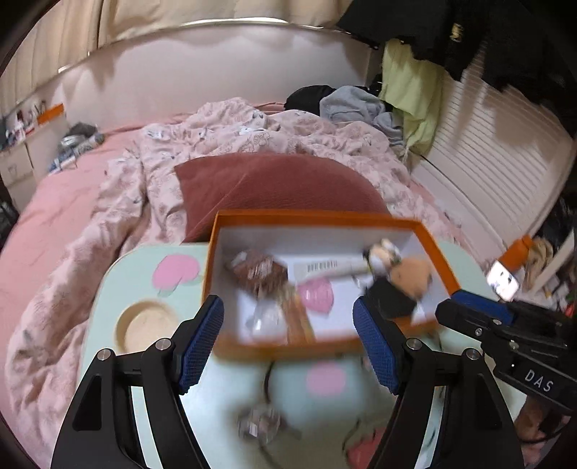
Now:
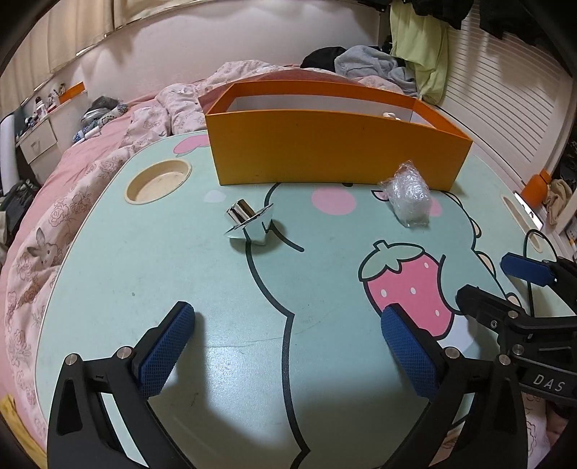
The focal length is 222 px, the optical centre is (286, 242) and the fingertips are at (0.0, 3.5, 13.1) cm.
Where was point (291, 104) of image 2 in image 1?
[280, 243]
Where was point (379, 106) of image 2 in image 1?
[377, 235]
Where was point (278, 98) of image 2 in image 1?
[267, 232]
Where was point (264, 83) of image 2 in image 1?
[253, 217]
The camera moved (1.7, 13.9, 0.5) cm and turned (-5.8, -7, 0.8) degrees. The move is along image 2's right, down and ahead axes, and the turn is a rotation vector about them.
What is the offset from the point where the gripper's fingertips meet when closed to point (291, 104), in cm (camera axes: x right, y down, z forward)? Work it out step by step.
Same point in image 1: (280, 243)
Lens distortion: too large to triangulate
Estimated depth ≈ 23.4 cm
Right of the camera ≈ 0.7 cm
Down from the camera ≈ -16.9 cm
From the fingertips = (right, down, depth) − fingertips = (0.7, -16.9, 23.4) − (0.0, 3.5, 13.1) = (0.7, -20.4, 10.3) cm
Is that point where the fingertips would close? no
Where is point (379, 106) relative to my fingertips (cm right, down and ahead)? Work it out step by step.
Same point in image 1: (377, 235)
Lens distortion: too large to triangulate
Estimated depth ≈ 22.9 cm
Right of the camera ≈ 12.1 cm
Down from the camera ≈ -17.5 cm
From the fingertips = (right, down, depth) − fingertips = (12.1, -17.5, 22.9) − (0.0, 3.5, 13.1) = (12.1, -21.0, 9.8) cm
Is that point where the fingertips would close? no
